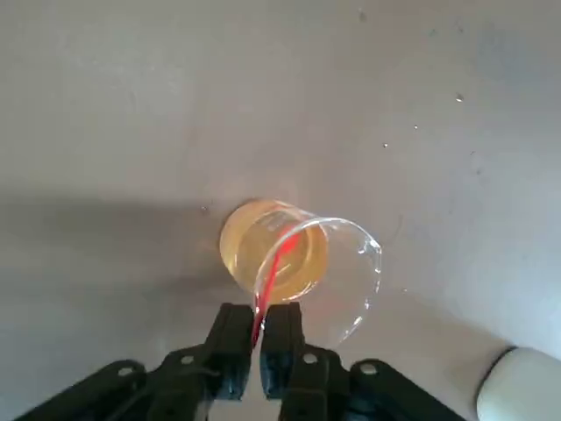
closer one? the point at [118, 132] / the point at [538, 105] The point at [118, 132]
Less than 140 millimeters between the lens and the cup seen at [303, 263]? No
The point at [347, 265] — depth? Approximately 221 millimeters
